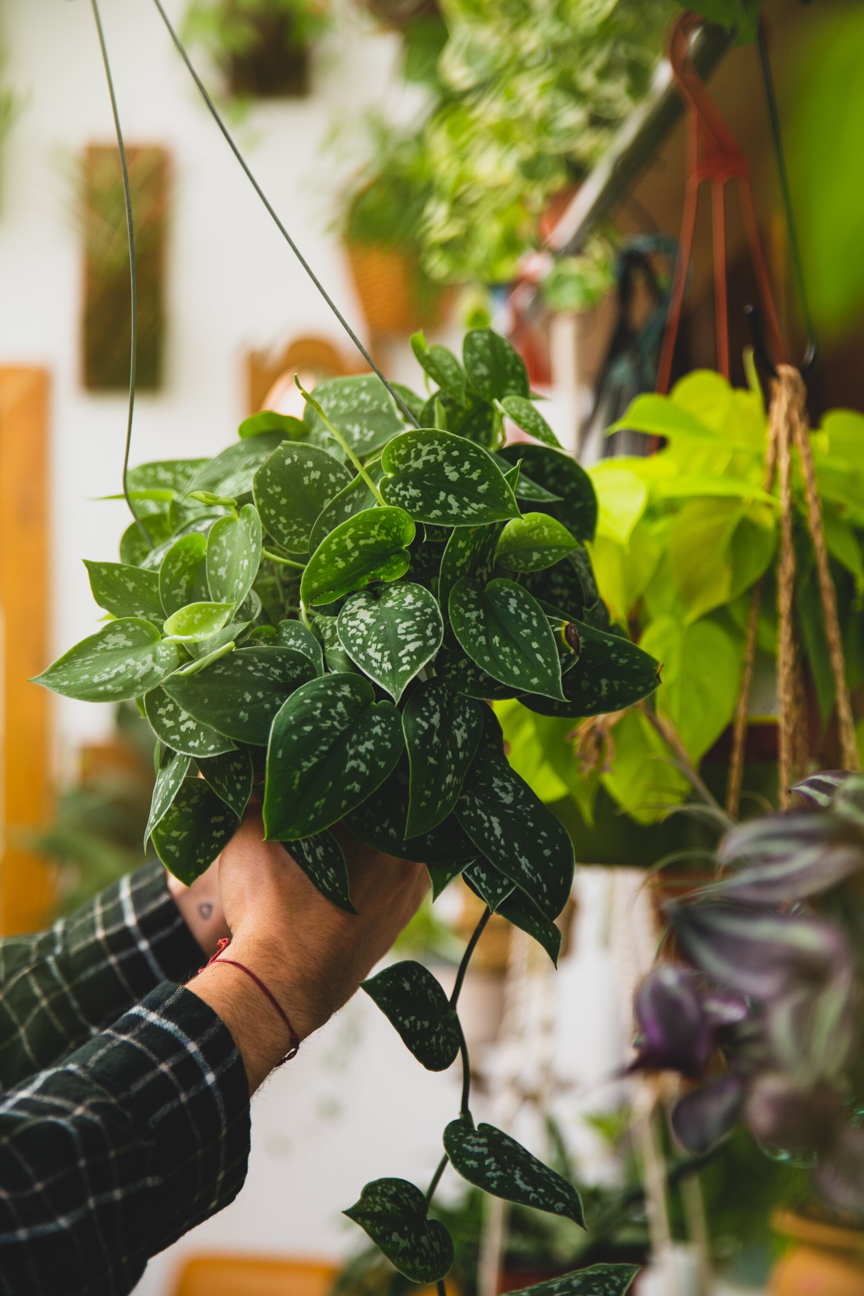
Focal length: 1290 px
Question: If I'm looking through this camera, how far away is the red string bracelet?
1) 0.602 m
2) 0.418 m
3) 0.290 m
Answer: 1) 0.602 m

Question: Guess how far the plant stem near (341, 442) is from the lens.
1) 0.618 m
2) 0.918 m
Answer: 1) 0.618 m

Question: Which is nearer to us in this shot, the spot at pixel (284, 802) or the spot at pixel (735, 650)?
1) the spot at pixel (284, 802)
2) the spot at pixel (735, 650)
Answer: 1) the spot at pixel (284, 802)

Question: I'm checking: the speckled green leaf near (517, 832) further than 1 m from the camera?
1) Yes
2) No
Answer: 2) No

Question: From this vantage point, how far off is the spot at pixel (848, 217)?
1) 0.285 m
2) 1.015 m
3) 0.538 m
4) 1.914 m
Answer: 1) 0.285 m

